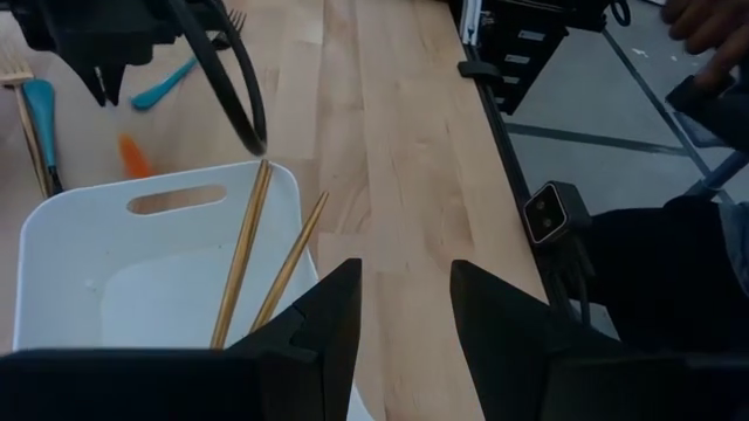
Operator: Is it true or false that the dark fork @ (144, 99) lies on the side of the gold fork @ (21, 74) opposite the right?
A. false
B. true
Robot: A
Operator: Which side of the dark fork @ (144, 99), right or left as the camera sees it, would you poke so that it slides farther from the gold fork @ (21, 74)?
A. left
B. right
Robot: A
Operator: If the true camera distance of the dark fork @ (144, 99) were mistakenly recorded as the distance of the slim gold utensil @ (300, 243), would the recorded value for the slim gold utensil @ (300, 243) be too low or too high?
A. too high
B. too low
Robot: A
Operator: If the gripper always grabs whichever remaining object is closest to the camera, would it grab the slim gold utensil @ (300, 243) earlier than the dark fork @ (144, 99)?
A. no
B. yes
Robot: B
Operator: If you cropped rows off the top of the photo one at a time, which of the dark fork @ (144, 99) or the slim gold utensil @ (300, 243) would disappear first?
A. the dark fork
B. the slim gold utensil
Robot: A
